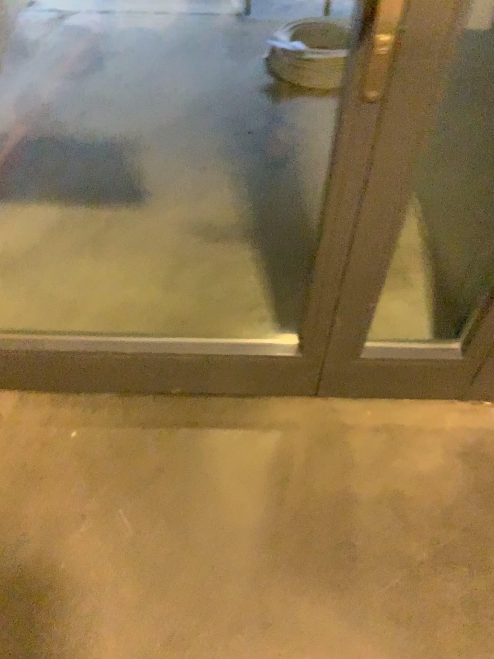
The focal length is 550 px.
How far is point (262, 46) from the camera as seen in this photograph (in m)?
2.89

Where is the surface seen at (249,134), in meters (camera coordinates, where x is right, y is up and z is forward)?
(0.02, 0.81, 2.39)

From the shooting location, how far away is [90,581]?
4.03 ft

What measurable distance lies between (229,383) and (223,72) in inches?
72.7

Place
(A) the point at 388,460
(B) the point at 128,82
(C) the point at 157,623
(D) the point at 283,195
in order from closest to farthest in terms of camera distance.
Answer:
(C) the point at 157,623, (A) the point at 388,460, (D) the point at 283,195, (B) the point at 128,82

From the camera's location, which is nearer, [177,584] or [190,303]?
[177,584]

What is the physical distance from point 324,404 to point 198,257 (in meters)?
0.70

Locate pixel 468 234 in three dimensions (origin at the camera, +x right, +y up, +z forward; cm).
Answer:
(66, 26, 164)

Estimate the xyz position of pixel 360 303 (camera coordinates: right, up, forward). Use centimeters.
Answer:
(26, 4, 125)

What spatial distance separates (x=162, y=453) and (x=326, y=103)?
73.3 inches

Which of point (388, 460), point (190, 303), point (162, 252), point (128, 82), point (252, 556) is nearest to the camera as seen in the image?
point (252, 556)

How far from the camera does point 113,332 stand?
65.6 inches

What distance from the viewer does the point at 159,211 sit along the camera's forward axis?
2.06m

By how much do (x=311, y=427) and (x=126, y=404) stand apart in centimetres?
51

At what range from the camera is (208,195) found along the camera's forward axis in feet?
6.97

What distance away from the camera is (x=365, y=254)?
1.13m

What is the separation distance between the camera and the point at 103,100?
2.54 metres

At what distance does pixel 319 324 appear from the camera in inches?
51.4

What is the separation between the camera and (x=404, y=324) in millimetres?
1755

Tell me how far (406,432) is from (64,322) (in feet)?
3.45

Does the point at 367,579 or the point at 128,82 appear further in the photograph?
the point at 128,82

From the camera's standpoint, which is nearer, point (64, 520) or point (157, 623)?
point (157, 623)

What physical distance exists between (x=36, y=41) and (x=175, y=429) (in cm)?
240
